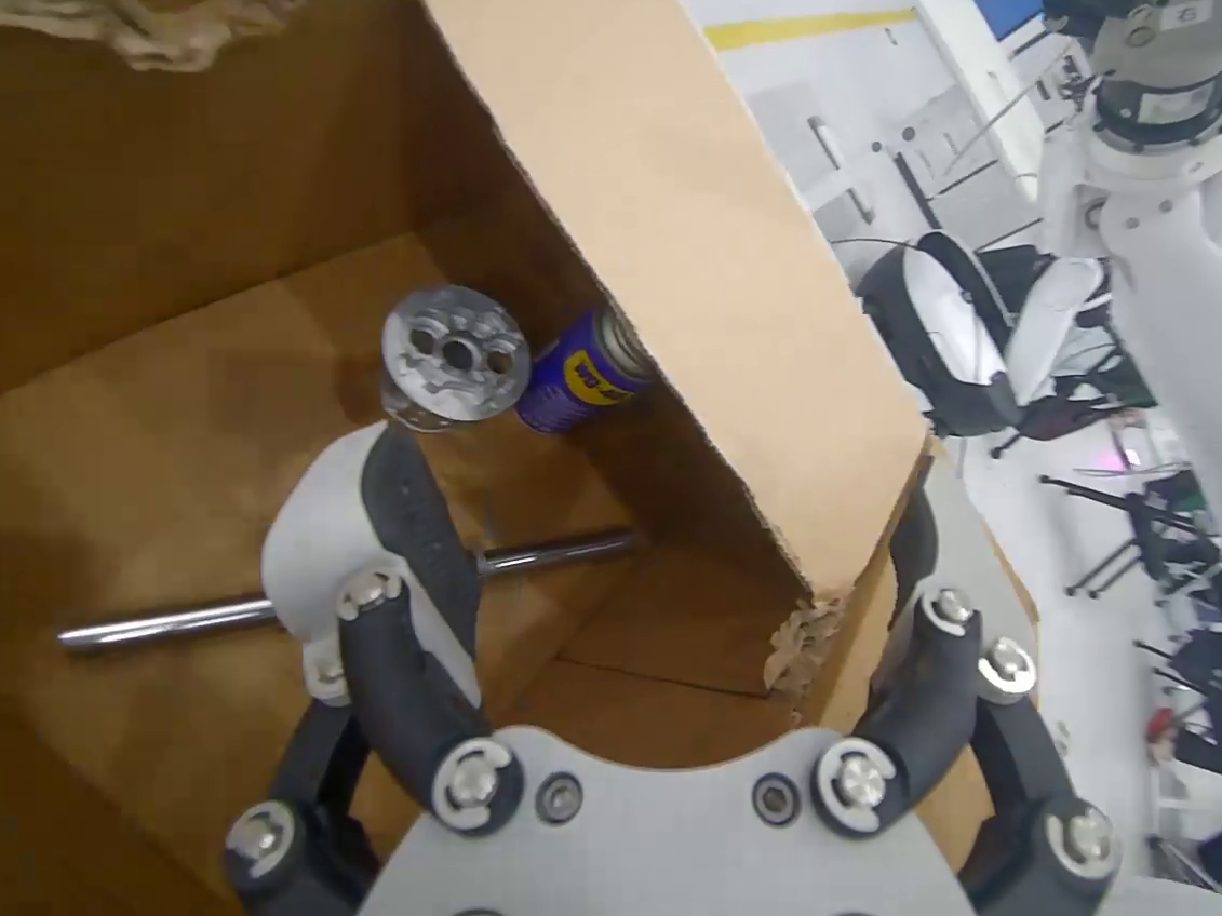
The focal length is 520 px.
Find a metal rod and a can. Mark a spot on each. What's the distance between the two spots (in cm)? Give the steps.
Metal rod: at (510, 560), depth ~ 25.1 cm
Can: at (596, 365), depth ~ 22.1 cm
Difference in the image plane ~ 10.2 cm
Depth difference = 25.1 - 22.1 = 3.0 cm
Straight-line distance = sqrt(difference in the image plane**2 + depth difference**2) = sqrt(10.2**2 + 3.0**2) = 10.6 cm
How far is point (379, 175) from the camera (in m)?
0.20
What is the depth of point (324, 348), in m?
0.23
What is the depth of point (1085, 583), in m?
2.63
